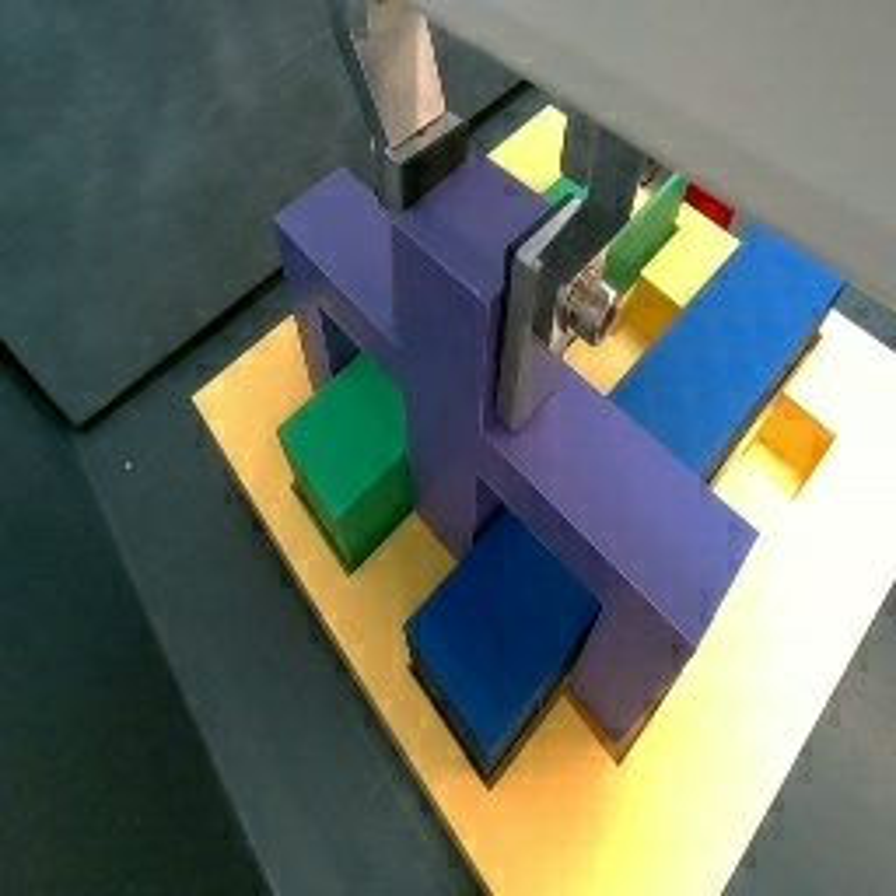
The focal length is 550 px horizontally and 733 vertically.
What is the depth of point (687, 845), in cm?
15.9
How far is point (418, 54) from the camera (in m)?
0.125
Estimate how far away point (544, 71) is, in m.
0.077
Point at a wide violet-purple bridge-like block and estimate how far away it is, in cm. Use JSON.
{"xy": [421, 292], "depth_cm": 13.4}
